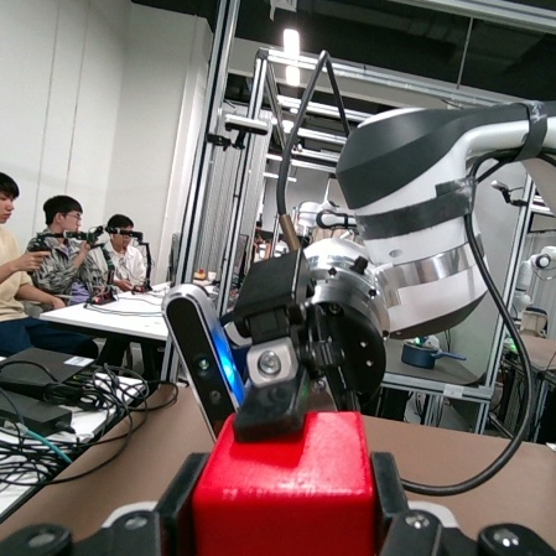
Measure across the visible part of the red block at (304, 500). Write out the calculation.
Real size ≈ 4.7 cm
Endpoints: (195, 500), (374, 500)
Size in the image = 374 − 195 = 179 px
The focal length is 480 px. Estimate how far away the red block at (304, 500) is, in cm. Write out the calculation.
Distance = focal length × real size / size in the image = 480 × 4.7 / 179 = 12.6 cm
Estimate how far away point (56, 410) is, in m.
0.984
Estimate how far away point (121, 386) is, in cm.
122.9
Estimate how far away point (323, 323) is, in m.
0.316
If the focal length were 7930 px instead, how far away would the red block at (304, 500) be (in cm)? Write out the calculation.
Distance = focal length × real size / size in the image = 7930 × 4.7 / 179 = 208.2 cm
